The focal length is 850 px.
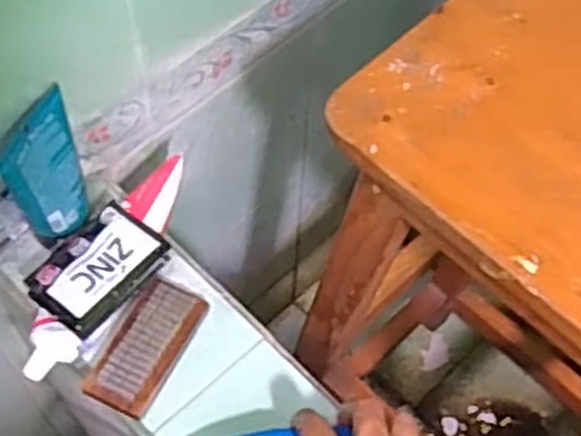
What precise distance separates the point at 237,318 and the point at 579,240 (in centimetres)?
27.2

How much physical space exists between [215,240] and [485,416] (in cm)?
53.7

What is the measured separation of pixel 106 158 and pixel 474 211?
33.7 cm

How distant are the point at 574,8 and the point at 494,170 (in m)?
0.143

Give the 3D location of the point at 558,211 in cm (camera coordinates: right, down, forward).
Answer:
(15.2, -0.3, 48.0)

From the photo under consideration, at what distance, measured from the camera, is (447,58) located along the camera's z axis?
0.532 metres

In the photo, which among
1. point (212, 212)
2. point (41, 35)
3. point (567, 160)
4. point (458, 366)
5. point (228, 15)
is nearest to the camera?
point (567, 160)

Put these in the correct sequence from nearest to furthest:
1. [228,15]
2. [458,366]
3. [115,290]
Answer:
[115,290] → [228,15] → [458,366]

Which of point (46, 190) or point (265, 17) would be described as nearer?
point (46, 190)

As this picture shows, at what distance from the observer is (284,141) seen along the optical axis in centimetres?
92.5

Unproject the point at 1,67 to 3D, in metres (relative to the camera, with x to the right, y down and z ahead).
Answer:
(-0.182, -0.094, 0.541)

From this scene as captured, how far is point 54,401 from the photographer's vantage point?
932 millimetres

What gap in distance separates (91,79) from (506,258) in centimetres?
33.0

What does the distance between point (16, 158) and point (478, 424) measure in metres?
0.901

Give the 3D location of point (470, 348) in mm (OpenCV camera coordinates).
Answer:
(276, 199, 1285)

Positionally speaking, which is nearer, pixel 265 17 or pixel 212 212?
pixel 265 17

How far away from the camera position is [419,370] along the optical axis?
1268 mm

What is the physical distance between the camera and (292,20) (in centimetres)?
77.8

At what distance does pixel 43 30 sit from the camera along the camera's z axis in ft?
1.805

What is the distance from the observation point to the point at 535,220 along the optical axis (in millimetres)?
476

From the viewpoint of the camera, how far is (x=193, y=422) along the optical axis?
0.596 metres

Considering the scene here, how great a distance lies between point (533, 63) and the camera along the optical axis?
533 millimetres

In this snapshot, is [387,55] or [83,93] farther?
[83,93]
